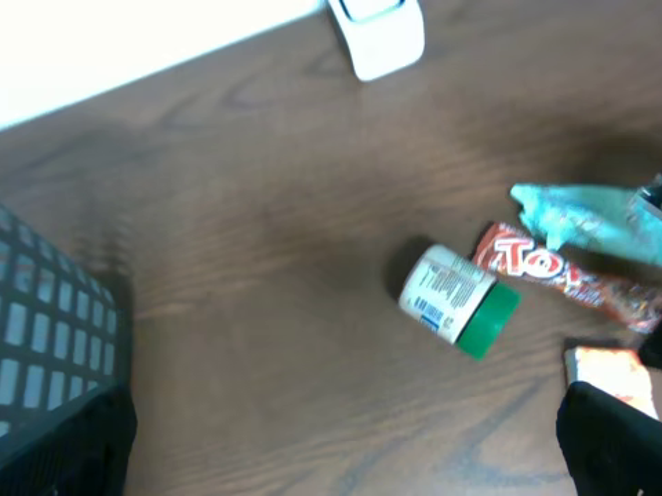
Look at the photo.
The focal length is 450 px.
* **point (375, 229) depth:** 46cm
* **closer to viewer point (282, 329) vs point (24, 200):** Point (282, 329)
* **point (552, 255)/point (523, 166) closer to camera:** Point (552, 255)
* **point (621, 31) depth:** 50cm
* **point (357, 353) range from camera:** 41cm
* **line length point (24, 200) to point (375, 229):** 43cm
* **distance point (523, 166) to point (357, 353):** 26cm
